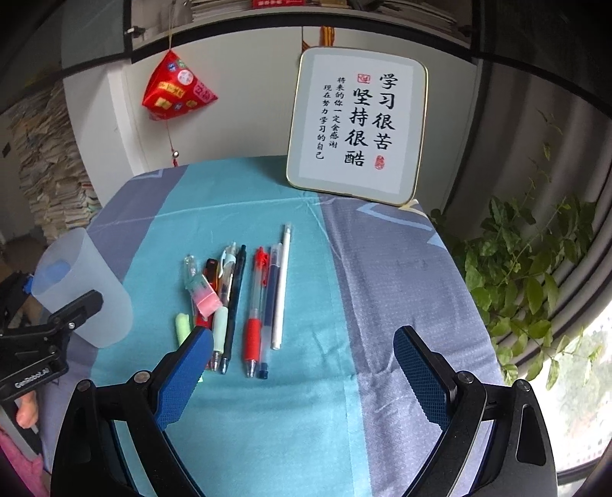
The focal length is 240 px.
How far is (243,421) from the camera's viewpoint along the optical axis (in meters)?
0.139

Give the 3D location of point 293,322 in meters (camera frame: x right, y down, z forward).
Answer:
(-0.009, 0.053, 0.201)

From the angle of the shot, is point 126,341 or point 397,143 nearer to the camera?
point 126,341

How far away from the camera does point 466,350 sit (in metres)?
0.172

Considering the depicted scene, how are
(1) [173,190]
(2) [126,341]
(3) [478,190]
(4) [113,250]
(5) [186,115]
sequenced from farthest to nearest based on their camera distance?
(3) [478,190], (5) [186,115], (1) [173,190], (4) [113,250], (2) [126,341]

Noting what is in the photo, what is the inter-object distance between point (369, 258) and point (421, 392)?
18.5 centimetres

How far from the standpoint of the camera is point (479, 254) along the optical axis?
38.9 cm

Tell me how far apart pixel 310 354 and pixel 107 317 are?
0.654 ft

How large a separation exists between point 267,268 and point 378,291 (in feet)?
0.374

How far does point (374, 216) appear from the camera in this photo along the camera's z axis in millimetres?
303

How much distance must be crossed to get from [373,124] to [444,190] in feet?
2.003

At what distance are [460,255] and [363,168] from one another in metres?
0.318

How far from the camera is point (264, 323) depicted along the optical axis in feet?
0.641

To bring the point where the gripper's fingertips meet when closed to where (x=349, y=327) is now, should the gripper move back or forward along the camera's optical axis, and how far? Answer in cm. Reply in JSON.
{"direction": "forward", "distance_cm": 6.7}

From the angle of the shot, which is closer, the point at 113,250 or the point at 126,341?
the point at 126,341

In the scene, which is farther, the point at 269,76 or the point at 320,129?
the point at 269,76

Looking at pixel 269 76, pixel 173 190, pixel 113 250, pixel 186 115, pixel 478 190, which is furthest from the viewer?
pixel 478 190

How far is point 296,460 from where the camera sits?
121 mm

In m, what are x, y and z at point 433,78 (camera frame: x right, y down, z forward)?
(0.365, -0.515, 0.436)

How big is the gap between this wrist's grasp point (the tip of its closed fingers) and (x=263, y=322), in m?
0.078

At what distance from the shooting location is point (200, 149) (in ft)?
1.967

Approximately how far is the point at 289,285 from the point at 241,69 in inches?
22.66

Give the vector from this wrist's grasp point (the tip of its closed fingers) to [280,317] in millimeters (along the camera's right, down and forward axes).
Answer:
(-22, 12, 68)

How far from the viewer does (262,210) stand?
0.311m

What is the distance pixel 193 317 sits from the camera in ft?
0.634

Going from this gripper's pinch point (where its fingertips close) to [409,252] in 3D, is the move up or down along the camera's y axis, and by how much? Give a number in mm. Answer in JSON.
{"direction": "up", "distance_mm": 47}

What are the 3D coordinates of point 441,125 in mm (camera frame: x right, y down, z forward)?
(422, -418, 545)
